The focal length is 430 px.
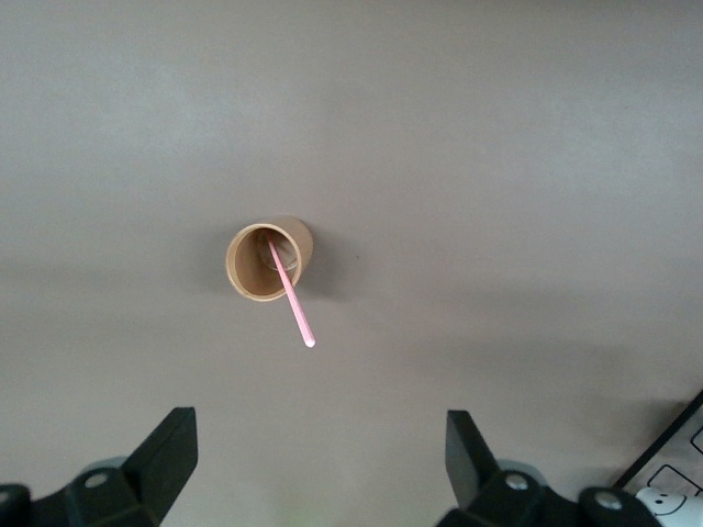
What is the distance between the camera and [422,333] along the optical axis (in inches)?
22.84

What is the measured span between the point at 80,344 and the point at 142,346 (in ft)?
0.284

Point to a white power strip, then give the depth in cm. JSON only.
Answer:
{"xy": [666, 504], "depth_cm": 61.0}

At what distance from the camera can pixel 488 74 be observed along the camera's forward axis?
51.5 cm

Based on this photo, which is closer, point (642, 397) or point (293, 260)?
point (293, 260)

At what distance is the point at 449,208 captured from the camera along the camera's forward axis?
1.794ft

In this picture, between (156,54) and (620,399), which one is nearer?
(156,54)

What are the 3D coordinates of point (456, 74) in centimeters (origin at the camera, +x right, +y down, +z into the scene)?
(12.4, -23.3, 51.5)

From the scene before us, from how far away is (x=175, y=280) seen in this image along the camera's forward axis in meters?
0.569

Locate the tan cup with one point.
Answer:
[267, 262]

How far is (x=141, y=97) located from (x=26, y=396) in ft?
1.490

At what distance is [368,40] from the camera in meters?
0.508

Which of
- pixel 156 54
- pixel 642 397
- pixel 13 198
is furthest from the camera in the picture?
pixel 642 397

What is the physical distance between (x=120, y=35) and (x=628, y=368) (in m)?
0.793

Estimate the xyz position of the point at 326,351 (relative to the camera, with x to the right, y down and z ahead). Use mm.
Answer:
(-38, 120, 587)

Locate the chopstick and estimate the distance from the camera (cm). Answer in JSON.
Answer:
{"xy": [296, 309], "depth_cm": 41.1}

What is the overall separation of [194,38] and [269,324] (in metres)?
0.370

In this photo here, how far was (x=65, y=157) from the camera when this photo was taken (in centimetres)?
53.8

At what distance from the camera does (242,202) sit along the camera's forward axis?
54.7 cm

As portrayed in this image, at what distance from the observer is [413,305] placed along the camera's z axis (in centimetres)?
57.2
